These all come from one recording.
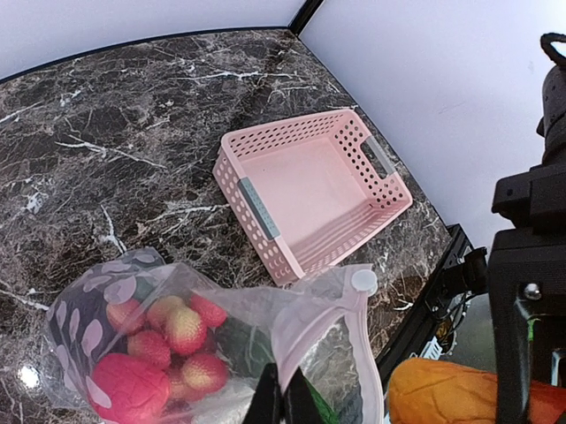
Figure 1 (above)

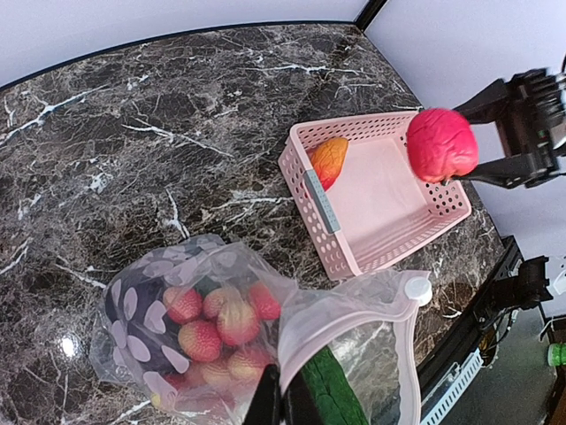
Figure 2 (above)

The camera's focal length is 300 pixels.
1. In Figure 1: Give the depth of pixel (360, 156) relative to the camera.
In camera coordinates, pixel (360, 156) has a depth of 21.7 inches.
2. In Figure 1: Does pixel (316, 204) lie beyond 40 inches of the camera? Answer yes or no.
No.
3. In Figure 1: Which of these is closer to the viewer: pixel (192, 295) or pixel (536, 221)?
Measured from the camera, the closer of pixel (192, 295) and pixel (536, 221) is pixel (536, 221).
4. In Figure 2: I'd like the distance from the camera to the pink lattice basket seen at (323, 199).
The distance from the camera to the pink lattice basket seen at (323, 199) comes out to 13.8 inches.
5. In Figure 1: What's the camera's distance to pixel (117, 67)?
The distance from the camera to pixel (117, 67) is 17.1 inches.
